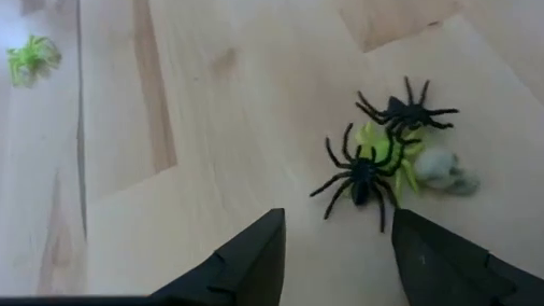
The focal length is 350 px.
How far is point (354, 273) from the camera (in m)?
0.108
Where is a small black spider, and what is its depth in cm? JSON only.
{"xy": [403, 116], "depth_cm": 12.3}
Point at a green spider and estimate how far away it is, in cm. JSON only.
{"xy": [32, 58], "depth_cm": 19.3}
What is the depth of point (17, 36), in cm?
21.1
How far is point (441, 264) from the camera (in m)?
0.074
